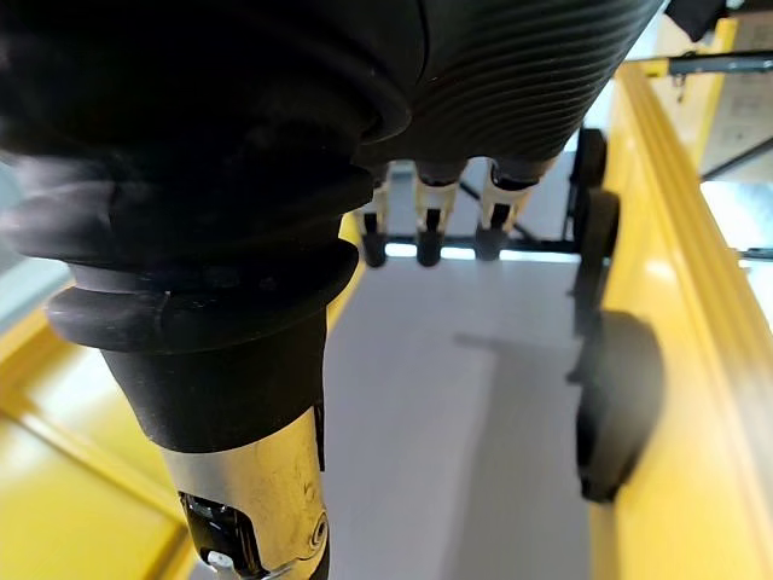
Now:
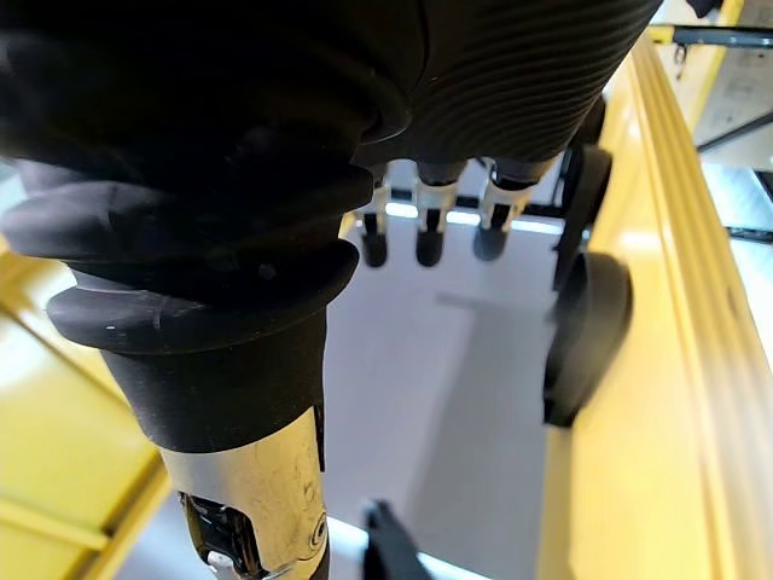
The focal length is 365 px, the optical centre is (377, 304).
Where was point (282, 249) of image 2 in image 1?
on the gripper
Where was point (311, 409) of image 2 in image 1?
on the gripper
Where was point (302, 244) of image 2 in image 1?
on the gripper
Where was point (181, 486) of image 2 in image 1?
on the gripper
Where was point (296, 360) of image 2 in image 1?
on the gripper
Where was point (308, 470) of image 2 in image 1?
on the gripper
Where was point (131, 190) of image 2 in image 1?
on the gripper
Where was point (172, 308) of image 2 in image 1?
on the gripper
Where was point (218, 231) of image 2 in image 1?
on the gripper
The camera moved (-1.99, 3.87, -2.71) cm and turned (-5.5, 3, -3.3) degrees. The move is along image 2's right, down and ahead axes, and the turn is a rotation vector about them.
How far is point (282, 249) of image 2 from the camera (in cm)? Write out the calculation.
Same point in image 1: it moves with the camera, so can't triangulate
Depth ≈ 6.4 cm
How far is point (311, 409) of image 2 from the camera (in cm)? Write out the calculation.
Same point in image 1: it moves with the camera, so can't triangulate
Depth ≈ 9.1 cm
